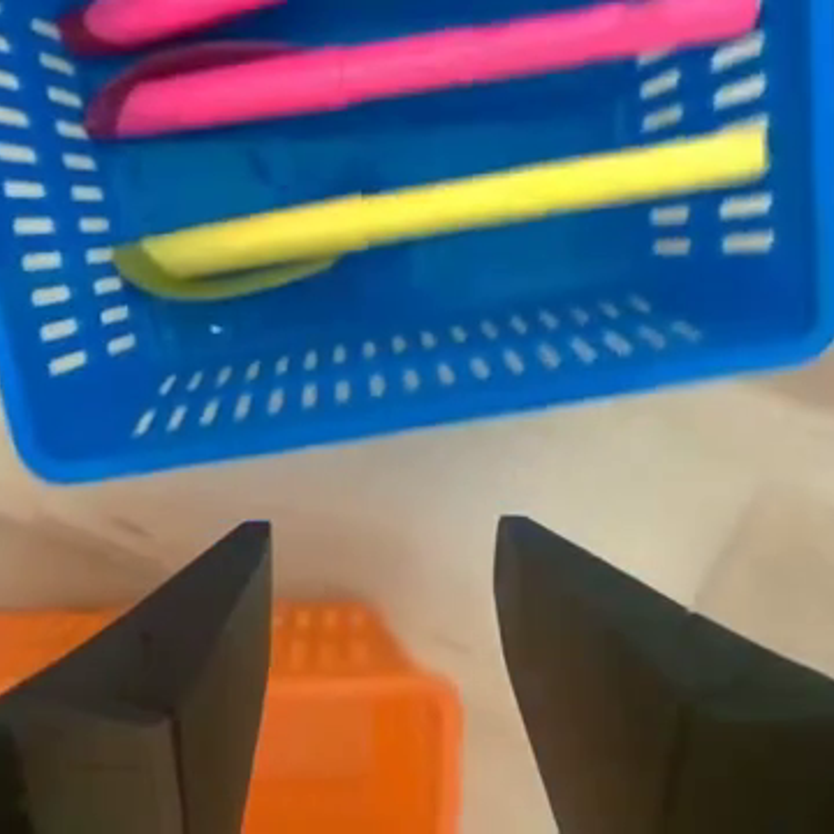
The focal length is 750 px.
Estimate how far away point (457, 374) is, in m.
0.150
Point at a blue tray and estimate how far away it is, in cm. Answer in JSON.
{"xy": [394, 297], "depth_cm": 18.8}
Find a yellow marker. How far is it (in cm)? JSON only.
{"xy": [464, 207], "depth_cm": 15.0}
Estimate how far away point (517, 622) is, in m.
0.096
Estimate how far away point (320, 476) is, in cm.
19.9
